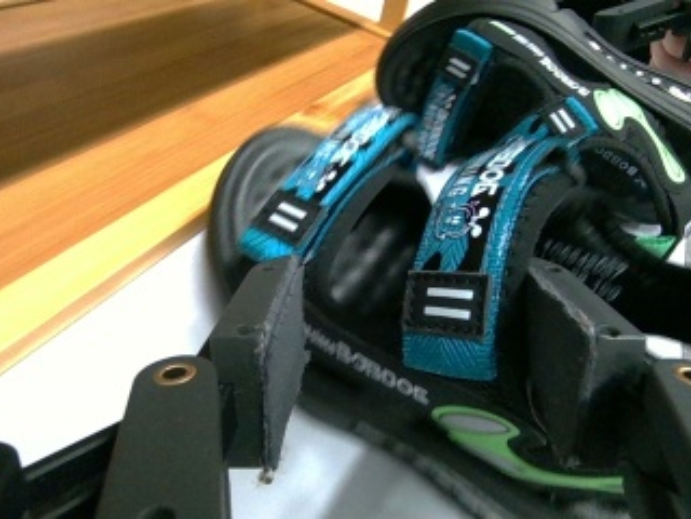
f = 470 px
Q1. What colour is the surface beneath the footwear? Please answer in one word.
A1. White

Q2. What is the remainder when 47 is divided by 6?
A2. The remainder is 5.

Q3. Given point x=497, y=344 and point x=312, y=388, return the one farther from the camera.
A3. point x=312, y=388

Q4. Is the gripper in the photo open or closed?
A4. It is open.

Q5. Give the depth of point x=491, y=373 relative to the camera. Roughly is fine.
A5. 0.08 m

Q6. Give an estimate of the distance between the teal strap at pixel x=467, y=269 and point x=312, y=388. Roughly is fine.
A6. 0.08 m

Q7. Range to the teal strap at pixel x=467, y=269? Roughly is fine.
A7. 0.09 m

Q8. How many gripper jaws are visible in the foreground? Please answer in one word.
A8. Two

